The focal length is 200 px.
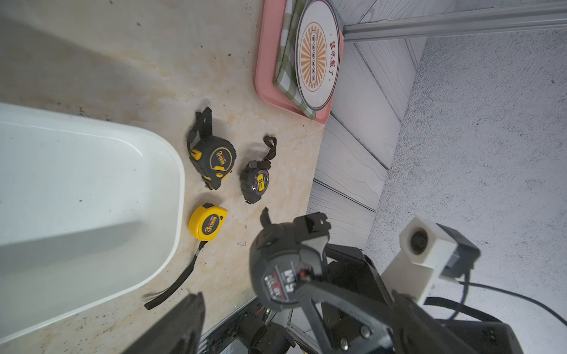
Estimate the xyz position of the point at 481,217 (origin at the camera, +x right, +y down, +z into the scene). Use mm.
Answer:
(470, 66, 487)

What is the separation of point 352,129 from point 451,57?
27.0 cm

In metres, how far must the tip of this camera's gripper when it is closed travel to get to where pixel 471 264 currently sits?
0.140

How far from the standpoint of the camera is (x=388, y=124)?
1.832 ft

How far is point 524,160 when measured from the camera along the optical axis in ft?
1.425

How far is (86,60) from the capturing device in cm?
18.6

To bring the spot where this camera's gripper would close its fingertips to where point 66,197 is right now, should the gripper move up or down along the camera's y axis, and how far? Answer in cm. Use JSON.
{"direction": "up", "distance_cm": 4.2}

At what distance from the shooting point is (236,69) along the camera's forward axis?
31.7 cm

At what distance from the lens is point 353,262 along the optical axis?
0.196m

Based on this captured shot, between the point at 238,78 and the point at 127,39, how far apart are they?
0.149 metres

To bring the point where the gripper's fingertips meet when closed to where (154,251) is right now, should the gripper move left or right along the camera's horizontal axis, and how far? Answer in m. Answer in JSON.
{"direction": "left", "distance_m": 0.169}

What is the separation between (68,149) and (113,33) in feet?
0.378

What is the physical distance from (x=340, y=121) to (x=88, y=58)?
1.802 ft

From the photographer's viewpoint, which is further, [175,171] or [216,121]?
[216,121]

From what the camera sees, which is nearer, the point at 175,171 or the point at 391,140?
the point at 175,171

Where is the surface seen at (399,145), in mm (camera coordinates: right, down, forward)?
(310, -114, 565)

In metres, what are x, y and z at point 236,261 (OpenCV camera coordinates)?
(-0.125, 0.160, 0.456)

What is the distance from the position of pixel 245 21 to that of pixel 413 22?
42.7 centimetres

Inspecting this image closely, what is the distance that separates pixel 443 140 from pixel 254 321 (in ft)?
2.140

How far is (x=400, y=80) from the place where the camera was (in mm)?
530

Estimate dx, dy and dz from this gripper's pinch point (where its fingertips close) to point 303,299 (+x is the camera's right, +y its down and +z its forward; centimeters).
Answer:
(0.9, 2.4, 4.6)

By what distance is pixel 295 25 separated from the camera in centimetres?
36.0

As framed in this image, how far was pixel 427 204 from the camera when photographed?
0.547 m

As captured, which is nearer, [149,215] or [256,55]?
[149,215]

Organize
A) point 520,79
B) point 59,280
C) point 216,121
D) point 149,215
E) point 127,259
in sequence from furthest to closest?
point 520,79, point 216,121, point 149,215, point 127,259, point 59,280

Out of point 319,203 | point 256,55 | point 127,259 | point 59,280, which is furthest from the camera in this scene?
point 319,203

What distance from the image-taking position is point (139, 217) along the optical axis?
259mm
